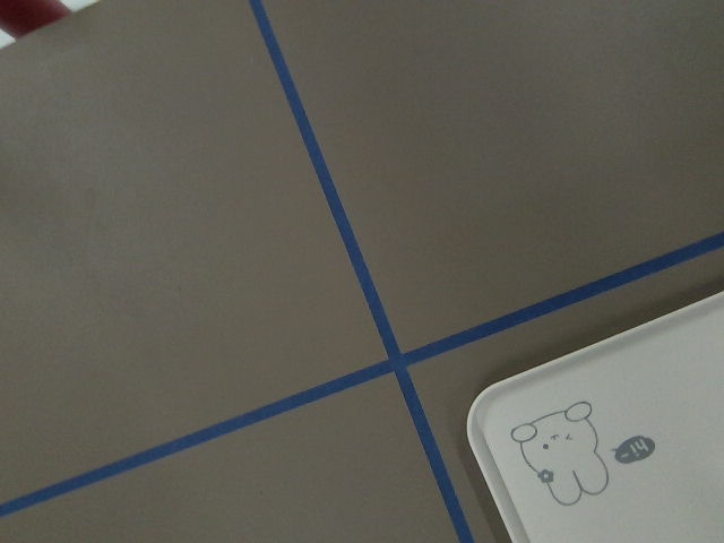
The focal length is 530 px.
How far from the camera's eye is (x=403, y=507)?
0.385m

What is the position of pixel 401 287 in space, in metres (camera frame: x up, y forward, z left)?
(-0.010, 0.402, -0.029)

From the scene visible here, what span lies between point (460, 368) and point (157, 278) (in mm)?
253

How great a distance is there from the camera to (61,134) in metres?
0.459

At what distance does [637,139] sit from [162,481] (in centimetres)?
44.7

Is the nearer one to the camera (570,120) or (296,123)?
(570,120)

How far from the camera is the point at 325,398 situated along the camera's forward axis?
0.401 m

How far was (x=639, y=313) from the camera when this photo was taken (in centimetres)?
37.6

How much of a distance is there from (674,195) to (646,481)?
0.204 meters

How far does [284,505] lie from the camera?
397 millimetres

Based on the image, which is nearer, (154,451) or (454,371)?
(454,371)

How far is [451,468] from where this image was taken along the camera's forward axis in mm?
383

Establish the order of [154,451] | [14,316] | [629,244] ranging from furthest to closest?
[14,316] → [154,451] → [629,244]

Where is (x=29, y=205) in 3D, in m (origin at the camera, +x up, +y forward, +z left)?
(0.060, 0.456, 0.289)

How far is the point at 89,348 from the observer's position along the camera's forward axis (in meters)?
0.433

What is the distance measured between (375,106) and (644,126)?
0.667 ft

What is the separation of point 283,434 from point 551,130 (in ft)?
1.014

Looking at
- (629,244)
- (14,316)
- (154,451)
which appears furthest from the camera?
(14,316)

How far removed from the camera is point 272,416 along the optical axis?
40.6cm

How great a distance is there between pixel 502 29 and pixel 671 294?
0.238 m

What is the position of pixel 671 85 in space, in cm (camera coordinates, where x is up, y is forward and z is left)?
(14.1, 39.0, -23.0)

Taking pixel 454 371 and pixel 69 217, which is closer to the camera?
pixel 454 371

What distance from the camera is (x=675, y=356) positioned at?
367mm
